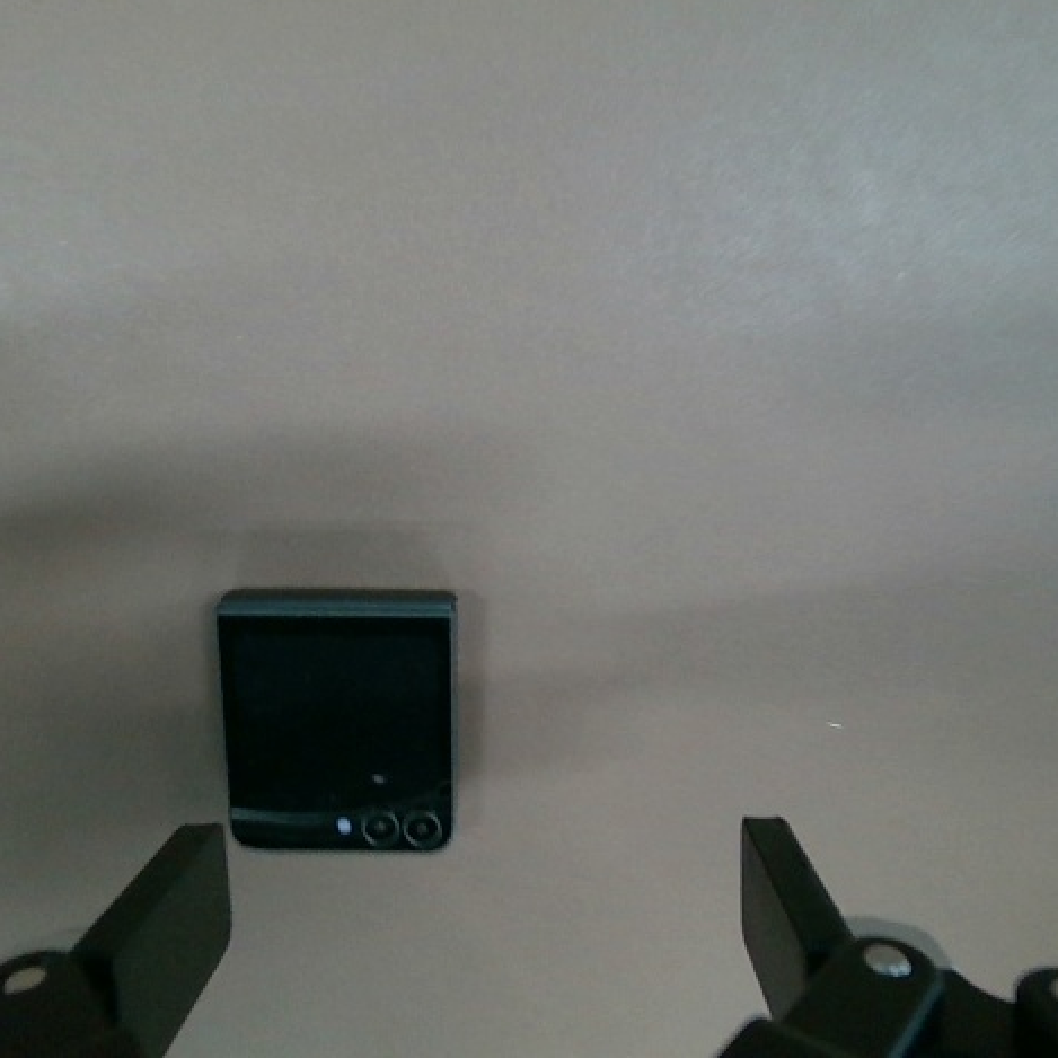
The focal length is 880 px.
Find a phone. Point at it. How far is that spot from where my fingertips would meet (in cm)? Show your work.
Where the fingertips would meet: at (485, 838), depth ~ 16.4 cm
Phone: at (339, 680), depth ~ 26.3 cm
Forward = object depth - fingertip depth = 26.3 - 16.4 = 9.9 cm
Right of the fingertips ~ -5.0 cm
Down from the fingertips ~ -1.1 cm
Distance = sqrt(forward**2 + right**2 + down**2) = sqrt(9.9**2 + (-5.0)**2 + (-1.1)**2) = 11.1 cm
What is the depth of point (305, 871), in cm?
29.4
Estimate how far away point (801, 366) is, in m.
0.261
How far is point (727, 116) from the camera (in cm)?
24.7
